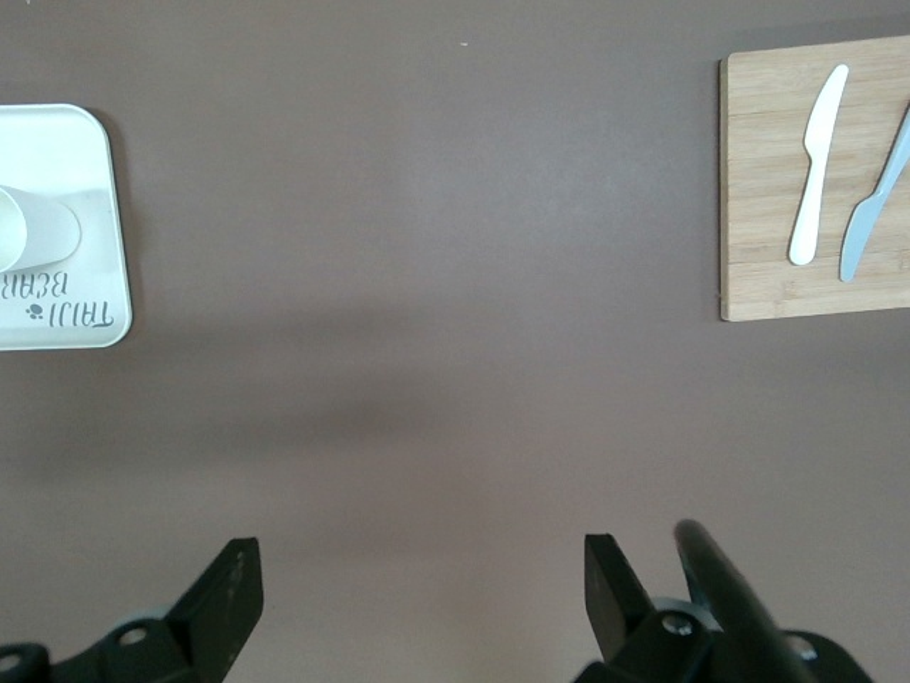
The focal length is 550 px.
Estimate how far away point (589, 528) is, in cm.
57.3
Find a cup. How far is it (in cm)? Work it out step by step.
Pixel: (39, 231)
Edges: (40, 195), (40, 265)
Size in pixels = 265 - 195 = 70 px
Real size: about 5.9 cm
Distance = focal length * real size / size in pixels = 550 * 5.9 / 70 = 46.4 cm
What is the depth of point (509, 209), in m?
0.514
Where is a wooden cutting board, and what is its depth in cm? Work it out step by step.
Pixel: (772, 86)
Edges: (815, 46), (815, 313)
Size in pixels = 313 - 46 = 267 px
Real size: about 23.6 cm
Distance = focal length * real size / size in pixels = 550 * 23.6 / 267 = 48.6 cm
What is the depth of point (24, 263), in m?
0.456
